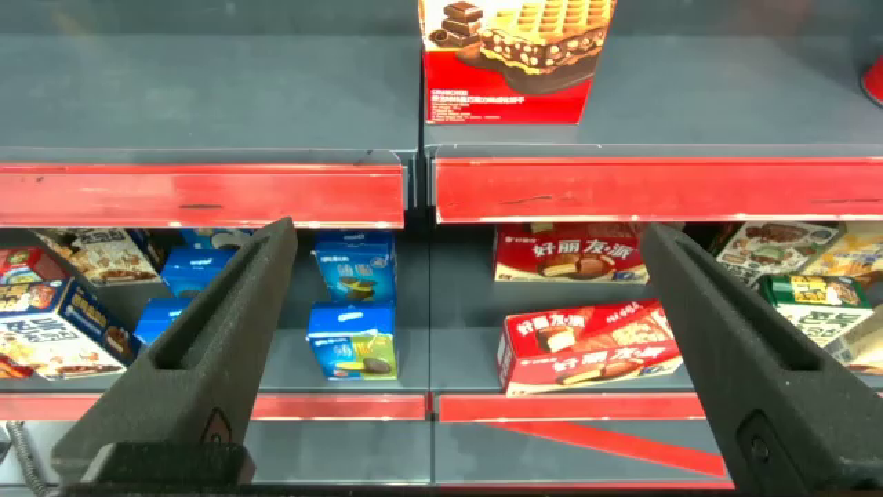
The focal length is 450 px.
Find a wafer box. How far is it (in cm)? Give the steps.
Location: (513, 49)
Edges: (424, 62), (598, 62)
Span in pixels = 598 - 424 = 174 px
Physical span ≈ 9.1 cm
Distance from the camera = focal length · physical span / span in pixels = 450 · 9.1 / 174 = 23.5 cm
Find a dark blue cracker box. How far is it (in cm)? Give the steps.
Location: (351, 332)
Edges: (308, 342), (393, 340)
Span in pixels = √((393 - 308)² + (342 - 340)²) = 85 px
Physical span ≈ 9.0 cm
Distance from the camera = focal length · physical span / span in pixels = 450 · 9.0 / 85 = 47.6 cm
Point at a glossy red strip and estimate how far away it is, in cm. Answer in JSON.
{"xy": [627, 446], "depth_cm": 85.0}
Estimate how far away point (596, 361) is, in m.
0.498
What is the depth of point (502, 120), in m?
0.262
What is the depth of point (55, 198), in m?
0.269
